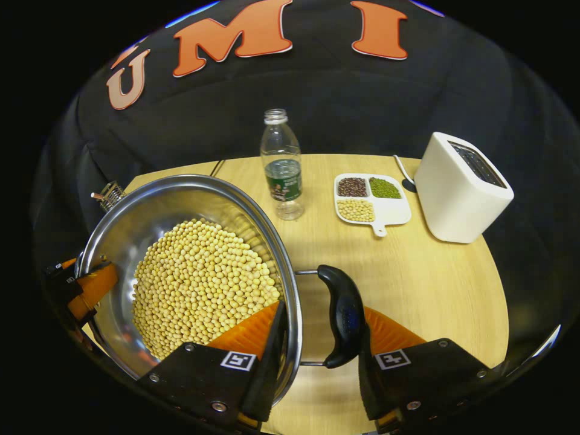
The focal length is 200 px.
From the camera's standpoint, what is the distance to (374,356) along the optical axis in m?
0.058

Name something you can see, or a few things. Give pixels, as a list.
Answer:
- clear bottle [283, 163]
- white toaster [457, 186]

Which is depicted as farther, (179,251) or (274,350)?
(179,251)

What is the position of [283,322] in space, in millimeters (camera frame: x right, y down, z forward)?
(-6, 71, 104)

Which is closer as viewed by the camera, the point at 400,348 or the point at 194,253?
the point at 400,348

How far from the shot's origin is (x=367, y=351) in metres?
0.069

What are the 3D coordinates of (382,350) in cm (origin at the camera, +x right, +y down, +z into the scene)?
(4.2, 7.0, 6.6)

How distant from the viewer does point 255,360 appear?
0.208 ft

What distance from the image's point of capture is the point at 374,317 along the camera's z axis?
0.332ft

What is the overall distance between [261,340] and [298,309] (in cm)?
3.0

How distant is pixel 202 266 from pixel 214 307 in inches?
1.86

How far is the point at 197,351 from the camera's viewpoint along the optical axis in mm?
63

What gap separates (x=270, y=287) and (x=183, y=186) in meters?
0.135

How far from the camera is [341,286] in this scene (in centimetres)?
11.4

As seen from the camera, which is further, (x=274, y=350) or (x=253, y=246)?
(x=253, y=246)

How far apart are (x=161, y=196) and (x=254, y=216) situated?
0.404 ft

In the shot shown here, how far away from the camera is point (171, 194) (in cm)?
18.1

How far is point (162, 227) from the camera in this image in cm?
20.4
